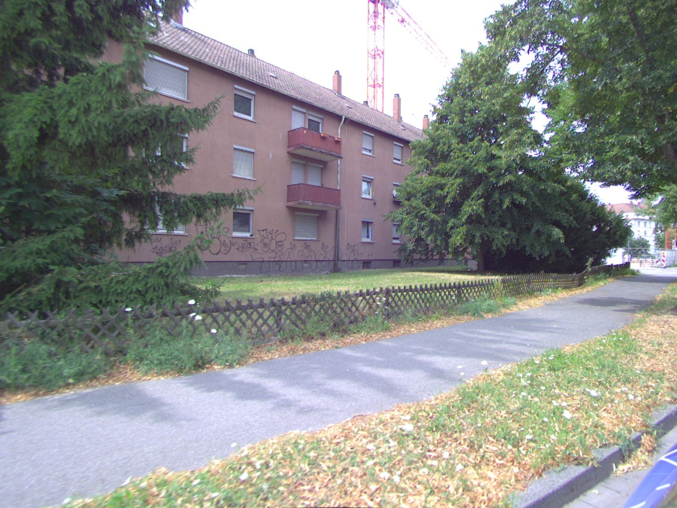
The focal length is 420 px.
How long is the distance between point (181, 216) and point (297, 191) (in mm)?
12674

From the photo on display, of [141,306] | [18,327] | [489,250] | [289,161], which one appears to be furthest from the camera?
[489,250]

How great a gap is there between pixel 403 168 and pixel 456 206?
8.68m

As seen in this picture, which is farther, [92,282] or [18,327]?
[92,282]

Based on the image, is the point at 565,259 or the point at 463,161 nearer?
the point at 463,161

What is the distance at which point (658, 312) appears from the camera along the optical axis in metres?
9.44

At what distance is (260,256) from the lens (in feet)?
68.4

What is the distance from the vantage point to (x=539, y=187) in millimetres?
20656

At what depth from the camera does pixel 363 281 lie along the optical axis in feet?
55.0

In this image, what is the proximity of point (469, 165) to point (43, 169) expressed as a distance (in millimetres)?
17727

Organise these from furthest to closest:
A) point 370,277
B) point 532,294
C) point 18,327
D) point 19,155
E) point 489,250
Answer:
point 489,250 > point 370,277 > point 532,294 > point 19,155 > point 18,327

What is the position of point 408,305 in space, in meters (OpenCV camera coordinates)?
(1.34, 0.94, 8.11)

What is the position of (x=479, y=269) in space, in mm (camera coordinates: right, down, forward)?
(8087, 858, 24136)

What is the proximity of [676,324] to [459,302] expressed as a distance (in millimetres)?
4020

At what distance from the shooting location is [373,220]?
91.3 ft

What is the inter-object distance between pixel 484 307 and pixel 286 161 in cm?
1508

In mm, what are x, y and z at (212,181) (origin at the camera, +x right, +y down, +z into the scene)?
(-5645, -3139, 18779)

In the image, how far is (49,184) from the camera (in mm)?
7912

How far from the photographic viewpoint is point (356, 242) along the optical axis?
26.4m

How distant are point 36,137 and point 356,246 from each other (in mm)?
21708

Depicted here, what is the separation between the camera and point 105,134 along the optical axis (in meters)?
5.59

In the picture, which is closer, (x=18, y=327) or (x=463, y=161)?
(x=18, y=327)

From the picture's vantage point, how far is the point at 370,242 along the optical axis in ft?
90.3
